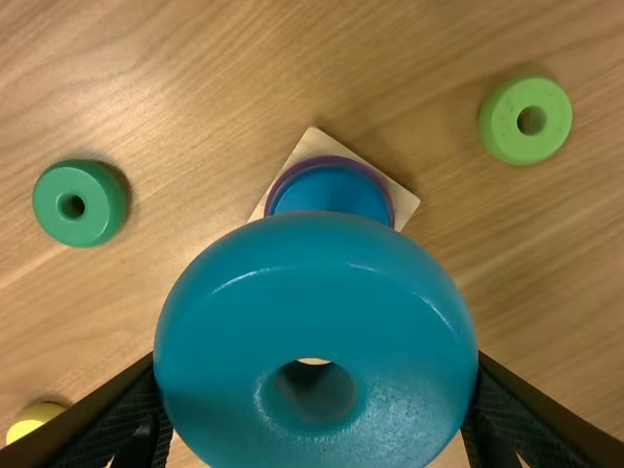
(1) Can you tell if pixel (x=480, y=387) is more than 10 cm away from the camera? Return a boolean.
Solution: false
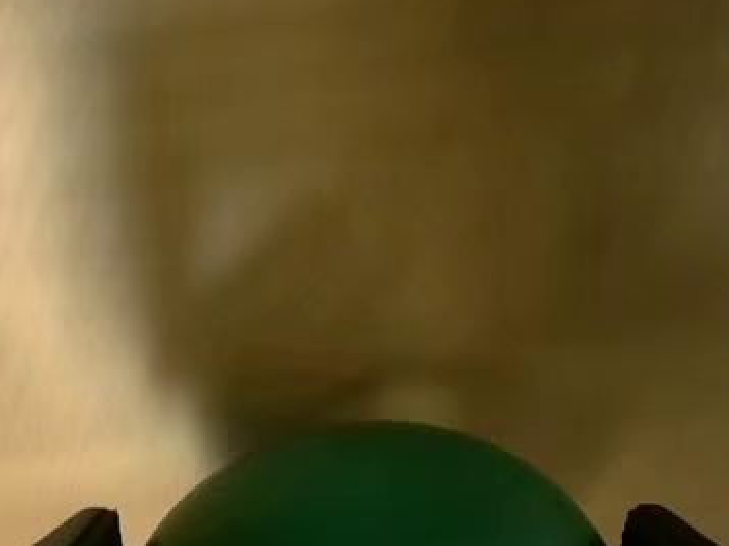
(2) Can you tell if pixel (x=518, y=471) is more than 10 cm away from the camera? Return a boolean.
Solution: false
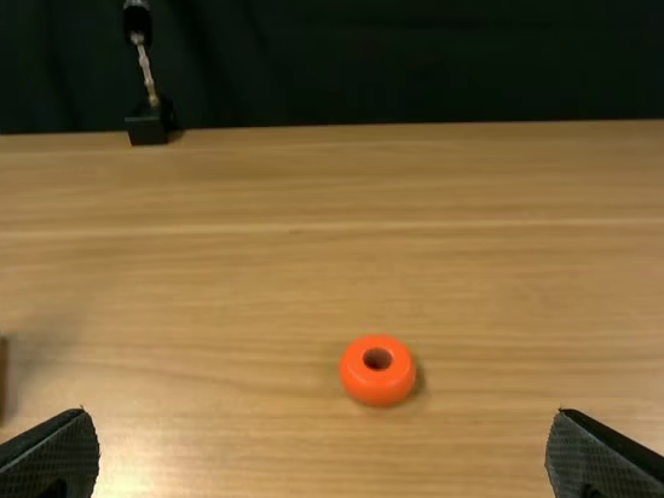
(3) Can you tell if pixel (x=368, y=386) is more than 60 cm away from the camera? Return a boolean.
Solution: false
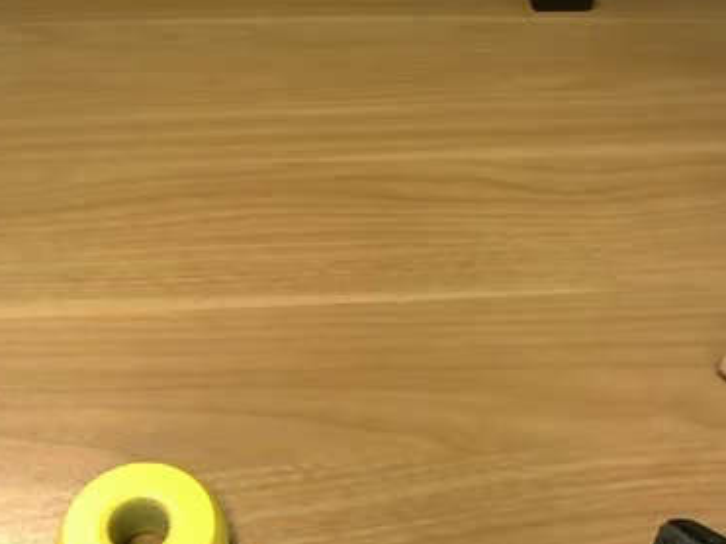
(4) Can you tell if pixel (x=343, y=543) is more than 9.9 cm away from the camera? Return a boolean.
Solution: true
